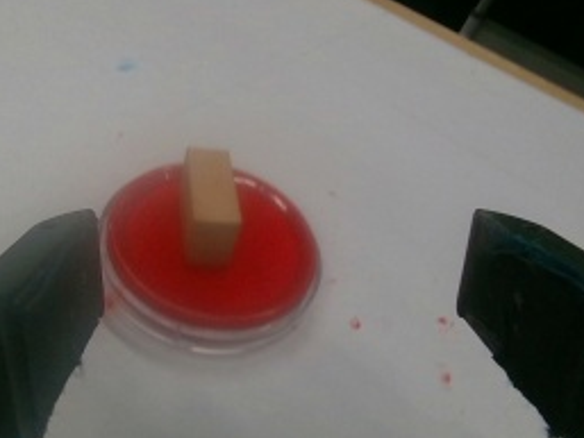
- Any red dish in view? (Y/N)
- Y
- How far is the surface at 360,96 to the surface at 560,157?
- Approximately 139 mm
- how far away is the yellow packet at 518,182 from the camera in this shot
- Can't see any yellow packet
